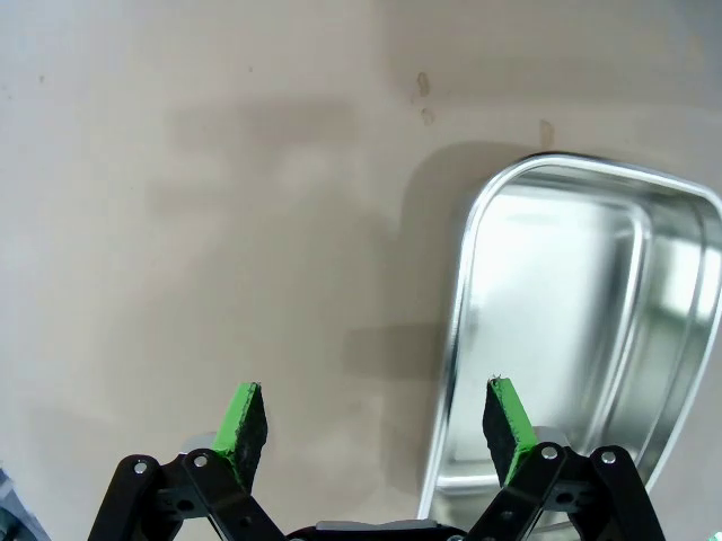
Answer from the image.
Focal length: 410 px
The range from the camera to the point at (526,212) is 16.5cm.
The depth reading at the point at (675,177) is 14.5cm.
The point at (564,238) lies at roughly 16.9cm from the camera.
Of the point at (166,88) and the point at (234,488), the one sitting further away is the point at (166,88).
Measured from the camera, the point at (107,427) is 19.3cm away.
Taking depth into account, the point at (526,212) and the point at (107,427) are 24.7cm apart.
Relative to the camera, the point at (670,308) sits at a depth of 17.8cm.
